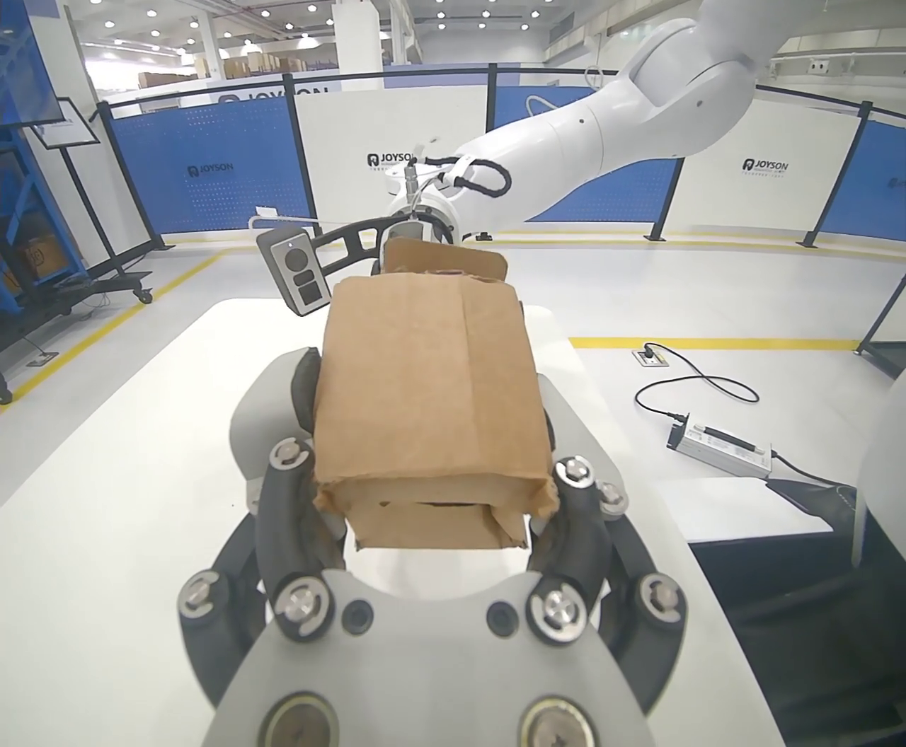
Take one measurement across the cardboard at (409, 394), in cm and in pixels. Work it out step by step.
Actual span ≈ 6.5 cm
Endpoints: (316, 394), (539, 394)
Span in pixels = 539 - 316 = 223 px
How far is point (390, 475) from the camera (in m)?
0.08
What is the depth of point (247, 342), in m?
0.49
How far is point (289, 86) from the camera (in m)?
2.29
